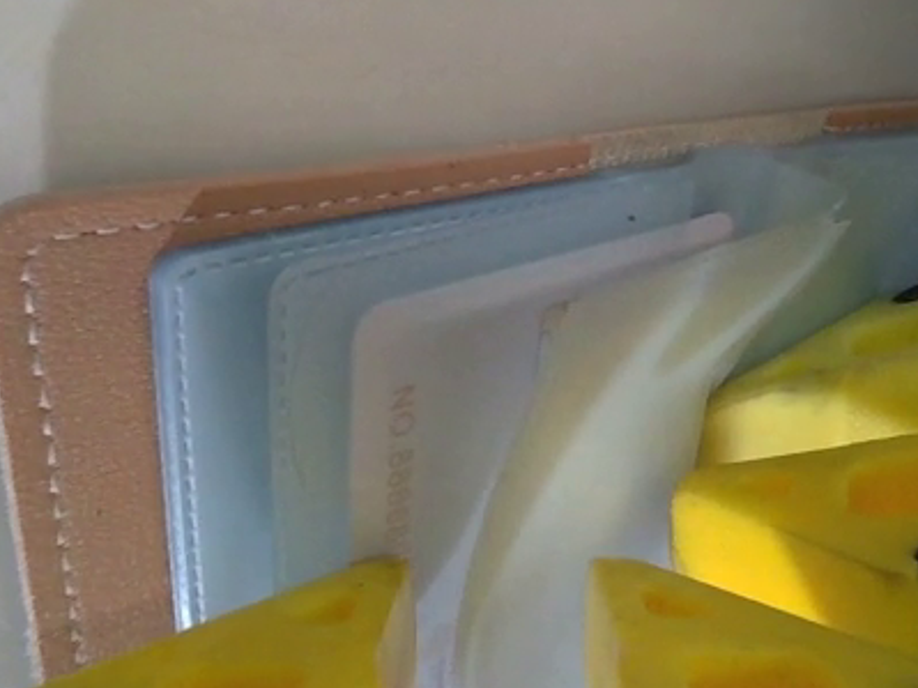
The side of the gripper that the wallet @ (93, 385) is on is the left.
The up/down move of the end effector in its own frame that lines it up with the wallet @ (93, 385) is 1 in up.
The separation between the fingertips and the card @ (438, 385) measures 1 in.
